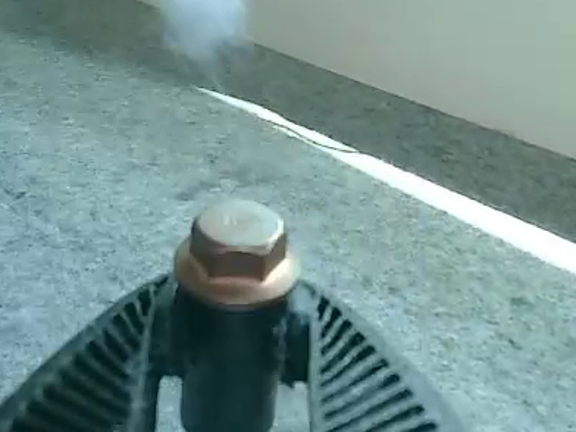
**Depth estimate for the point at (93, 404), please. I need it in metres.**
about 0.091 m

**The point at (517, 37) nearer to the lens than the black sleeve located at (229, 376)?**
no

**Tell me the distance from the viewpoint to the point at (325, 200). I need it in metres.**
about 0.401 m

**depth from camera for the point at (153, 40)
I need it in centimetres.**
about 59.8 cm

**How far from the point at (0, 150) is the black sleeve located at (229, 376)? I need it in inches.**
about 13.8 in

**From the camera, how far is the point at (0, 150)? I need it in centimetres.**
about 41.6 cm

